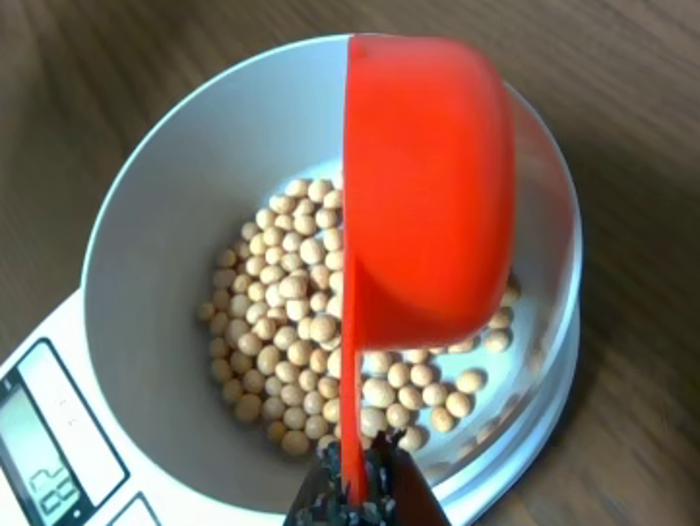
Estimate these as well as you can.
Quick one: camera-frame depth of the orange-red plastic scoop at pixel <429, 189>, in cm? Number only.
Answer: 10.1
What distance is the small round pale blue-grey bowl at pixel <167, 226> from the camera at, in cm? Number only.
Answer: 18.0
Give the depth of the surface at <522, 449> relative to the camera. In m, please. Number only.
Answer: 0.173
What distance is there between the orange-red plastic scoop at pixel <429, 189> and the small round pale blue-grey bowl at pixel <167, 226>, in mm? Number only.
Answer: 102
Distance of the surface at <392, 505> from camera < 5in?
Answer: yes
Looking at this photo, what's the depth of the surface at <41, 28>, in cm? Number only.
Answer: 33.8
